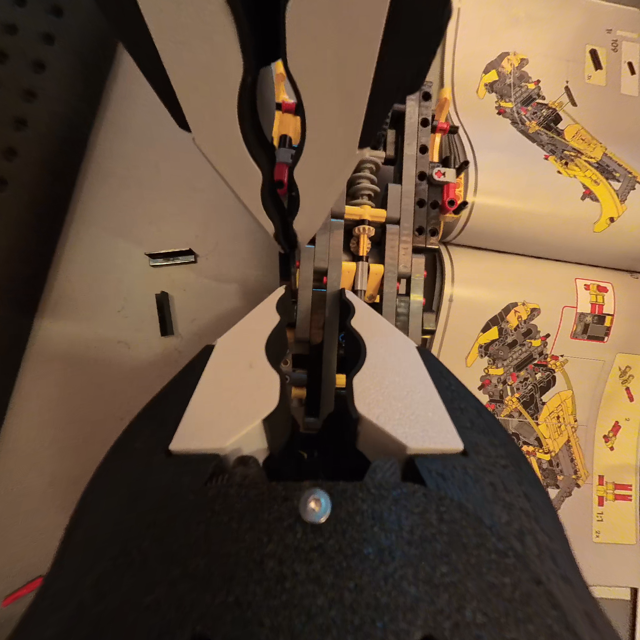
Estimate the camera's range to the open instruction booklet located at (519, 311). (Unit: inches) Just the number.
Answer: 8.0
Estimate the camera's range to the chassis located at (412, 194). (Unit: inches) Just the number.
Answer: 6.2
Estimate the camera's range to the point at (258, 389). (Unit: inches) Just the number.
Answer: 3.1
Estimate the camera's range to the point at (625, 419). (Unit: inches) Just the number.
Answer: 8.7
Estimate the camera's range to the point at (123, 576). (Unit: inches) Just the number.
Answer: 1.6
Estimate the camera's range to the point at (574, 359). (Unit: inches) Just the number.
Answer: 8.3
